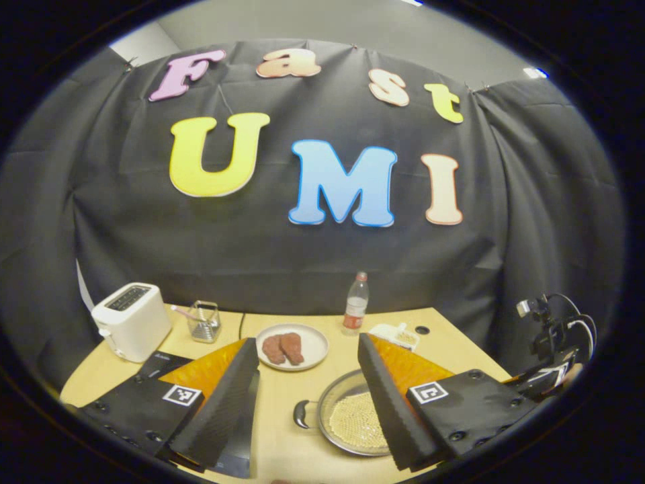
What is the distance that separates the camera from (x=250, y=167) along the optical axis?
0.607 m

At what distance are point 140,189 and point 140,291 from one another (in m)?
0.416

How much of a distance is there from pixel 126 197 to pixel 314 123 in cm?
76.7

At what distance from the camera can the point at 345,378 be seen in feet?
1.266

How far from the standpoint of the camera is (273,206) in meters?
0.651

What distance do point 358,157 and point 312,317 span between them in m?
0.661

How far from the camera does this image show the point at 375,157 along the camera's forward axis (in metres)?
0.662

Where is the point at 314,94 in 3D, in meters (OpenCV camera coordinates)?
(-0.014, -0.602, 0.599)

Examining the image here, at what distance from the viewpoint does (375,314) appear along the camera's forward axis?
77.8 cm

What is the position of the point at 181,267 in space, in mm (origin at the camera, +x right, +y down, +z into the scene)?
(-504, 104, 649)

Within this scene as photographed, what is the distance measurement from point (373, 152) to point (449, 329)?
2.514ft

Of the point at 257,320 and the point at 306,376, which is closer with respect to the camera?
the point at 306,376

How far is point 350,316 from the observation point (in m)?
0.634

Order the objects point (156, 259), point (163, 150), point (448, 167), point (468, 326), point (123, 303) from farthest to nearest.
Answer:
point (468, 326)
point (448, 167)
point (156, 259)
point (163, 150)
point (123, 303)

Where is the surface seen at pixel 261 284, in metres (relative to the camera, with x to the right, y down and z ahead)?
(-0.212, 0.166, 0.710)

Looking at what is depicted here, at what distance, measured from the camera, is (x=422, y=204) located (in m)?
0.729

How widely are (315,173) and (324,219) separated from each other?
0.169m

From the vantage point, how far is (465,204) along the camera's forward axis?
0.761 meters

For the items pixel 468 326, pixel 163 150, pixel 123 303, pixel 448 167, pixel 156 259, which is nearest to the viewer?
pixel 123 303

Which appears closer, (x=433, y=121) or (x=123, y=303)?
(x=123, y=303)

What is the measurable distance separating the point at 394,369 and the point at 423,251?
29.98 inches

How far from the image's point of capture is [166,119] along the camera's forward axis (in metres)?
0.507
